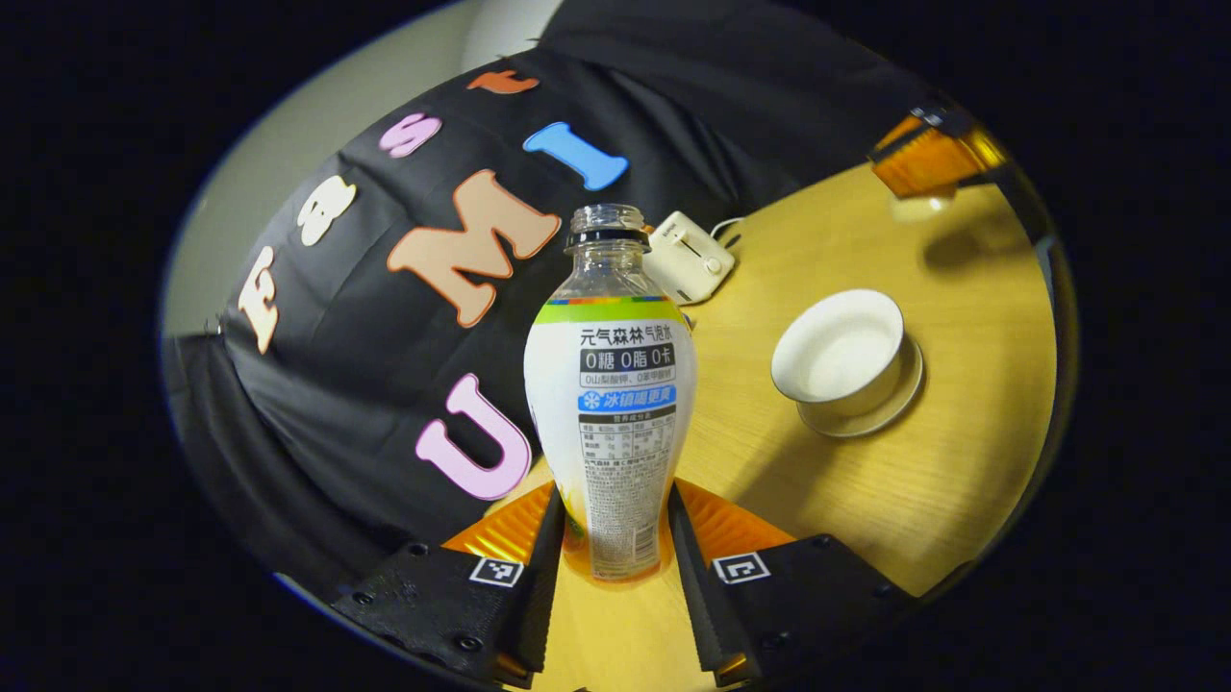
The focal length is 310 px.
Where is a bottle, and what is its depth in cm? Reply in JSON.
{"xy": [609, 342], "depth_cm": 8.1}
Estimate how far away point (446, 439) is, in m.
0.615
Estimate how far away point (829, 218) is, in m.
0.359
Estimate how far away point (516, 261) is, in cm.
69.3
